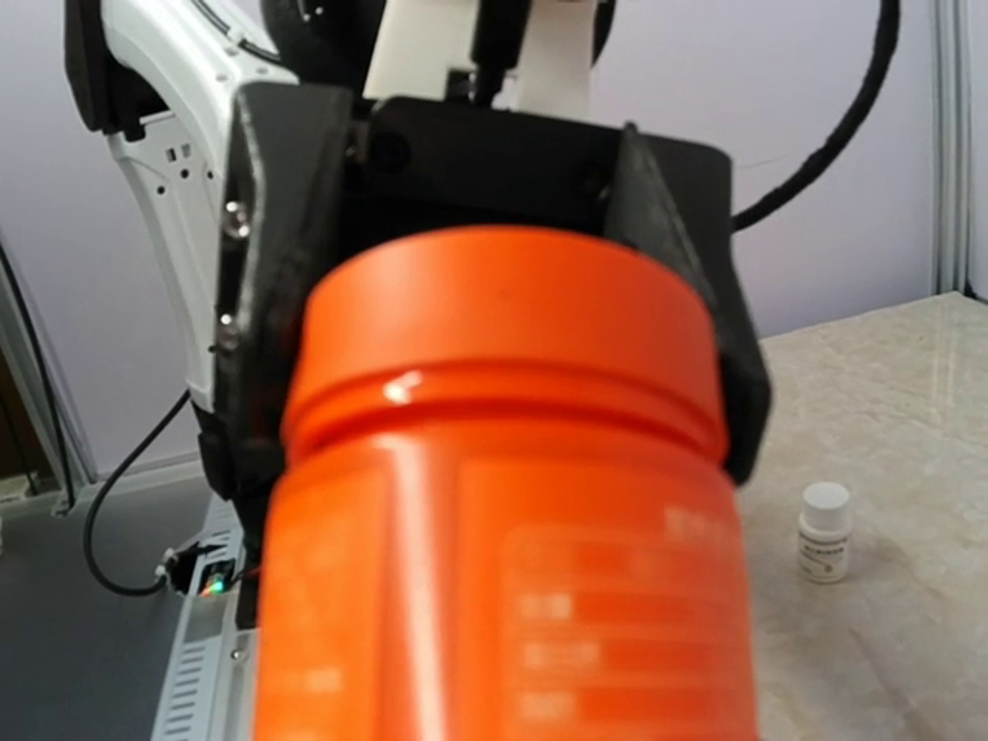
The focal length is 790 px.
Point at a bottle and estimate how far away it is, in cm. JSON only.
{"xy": [825, 517], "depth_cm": 45.0}
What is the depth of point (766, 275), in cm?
85.0
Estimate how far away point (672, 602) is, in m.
0.062
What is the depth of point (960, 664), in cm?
38.4
